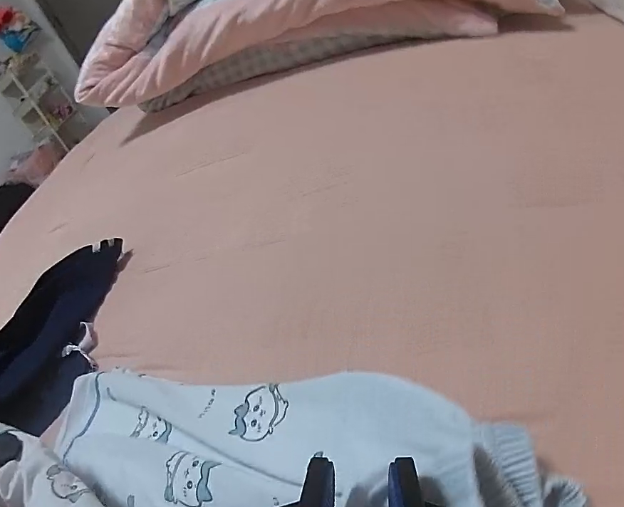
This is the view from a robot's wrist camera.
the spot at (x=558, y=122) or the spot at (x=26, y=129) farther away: spot at (x=26, y=129)
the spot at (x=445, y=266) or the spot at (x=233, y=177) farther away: spot at (x=233, y=177)
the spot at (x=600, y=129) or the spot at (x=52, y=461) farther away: spot at (x=600, y=129)
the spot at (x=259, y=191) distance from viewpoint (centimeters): 47
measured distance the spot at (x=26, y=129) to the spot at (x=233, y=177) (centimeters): 248
